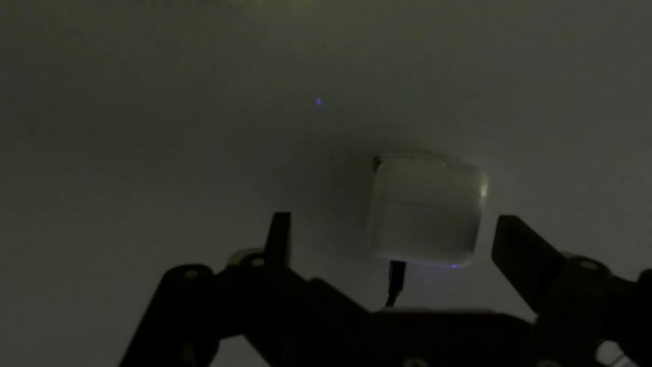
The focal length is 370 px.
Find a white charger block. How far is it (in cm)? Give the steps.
Pixel: (428, 214)
Opposite edges: (369, 203), (482, 213)
Size in the image = sqrt((482 - 369)^2 + (213 - 203)^2) = 113 px
True size ≈ 4.8 cm
Depth = focal length * true size / size in the image = 370 * 4.8 / 113 = 15.7 cm
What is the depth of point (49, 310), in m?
0.216
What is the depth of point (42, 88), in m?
0.189
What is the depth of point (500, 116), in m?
0.180
